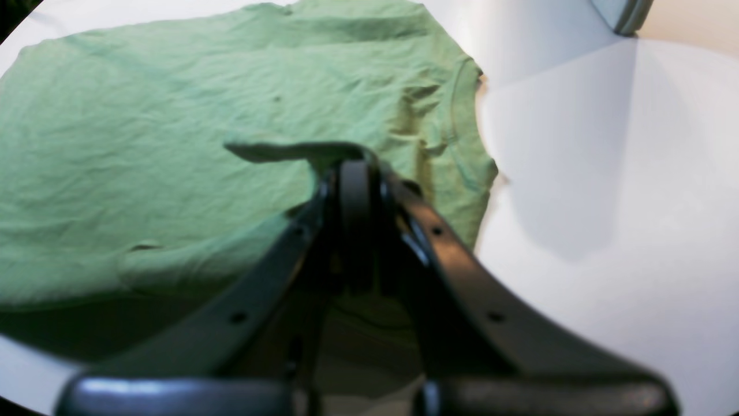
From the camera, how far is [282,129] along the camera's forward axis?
31.1cm

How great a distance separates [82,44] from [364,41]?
1.387 feet

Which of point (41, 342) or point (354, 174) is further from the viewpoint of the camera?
point (41, 342)

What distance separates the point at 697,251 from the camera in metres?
0.210

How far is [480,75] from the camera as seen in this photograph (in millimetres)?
334

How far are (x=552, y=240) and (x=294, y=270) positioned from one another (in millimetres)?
211

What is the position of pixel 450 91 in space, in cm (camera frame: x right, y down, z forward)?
(7.9, -11.7, 31.6)

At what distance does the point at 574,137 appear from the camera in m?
0.276

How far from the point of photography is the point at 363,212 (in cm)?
9.4

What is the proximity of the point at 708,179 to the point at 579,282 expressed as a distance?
0.485 ft

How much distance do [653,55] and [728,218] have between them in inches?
8.22

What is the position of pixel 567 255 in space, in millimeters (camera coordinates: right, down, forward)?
(136, 32, 217)

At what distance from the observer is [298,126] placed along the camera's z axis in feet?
1.018

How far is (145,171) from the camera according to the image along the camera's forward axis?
0.961 ft

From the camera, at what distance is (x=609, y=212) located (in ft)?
0.761

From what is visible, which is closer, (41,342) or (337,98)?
(41,342)

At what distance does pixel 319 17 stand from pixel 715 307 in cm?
46.4

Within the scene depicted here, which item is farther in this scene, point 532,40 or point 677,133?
point 532,40

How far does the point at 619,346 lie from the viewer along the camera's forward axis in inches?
7.20

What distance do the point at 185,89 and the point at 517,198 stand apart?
371 millimetres

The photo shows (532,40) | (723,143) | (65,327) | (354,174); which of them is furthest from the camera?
(532,40)

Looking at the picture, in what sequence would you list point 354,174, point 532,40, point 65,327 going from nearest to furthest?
1. point 354,174
2. point 65,327
3. point 532,40

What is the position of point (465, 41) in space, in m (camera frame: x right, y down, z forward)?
(0.111, -0.196, 0.371)
